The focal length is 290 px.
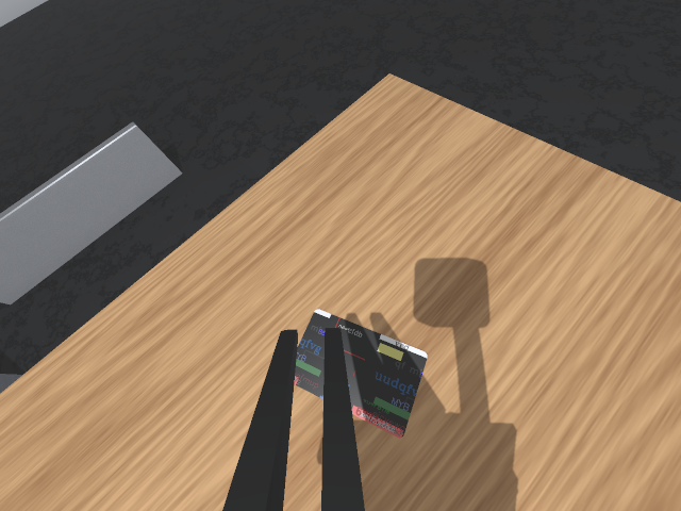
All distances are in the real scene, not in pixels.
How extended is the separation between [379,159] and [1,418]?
1.230 ft

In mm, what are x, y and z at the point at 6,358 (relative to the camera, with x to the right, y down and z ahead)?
(-1277, 393, 1095)

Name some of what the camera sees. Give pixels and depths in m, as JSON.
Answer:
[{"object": "card", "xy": [369, 367], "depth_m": 0.193}]

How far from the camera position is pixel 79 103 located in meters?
1.819

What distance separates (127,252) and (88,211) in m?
0.223

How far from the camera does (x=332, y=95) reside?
1.438 meters

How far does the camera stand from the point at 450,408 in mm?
176

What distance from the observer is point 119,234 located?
4.177ft

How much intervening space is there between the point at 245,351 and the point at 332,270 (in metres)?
0.089

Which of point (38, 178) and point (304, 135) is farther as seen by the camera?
point (38, 178)

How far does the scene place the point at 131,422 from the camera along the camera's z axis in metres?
0.205

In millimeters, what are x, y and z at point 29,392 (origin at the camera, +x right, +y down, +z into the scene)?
(-249, 109, 229)

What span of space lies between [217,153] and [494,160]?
4.661 ft

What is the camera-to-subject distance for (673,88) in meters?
1.112

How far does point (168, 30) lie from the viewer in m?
2.049

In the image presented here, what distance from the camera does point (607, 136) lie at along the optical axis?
107.0 cm

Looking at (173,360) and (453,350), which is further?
(173,360)

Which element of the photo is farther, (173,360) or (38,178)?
(38,178)
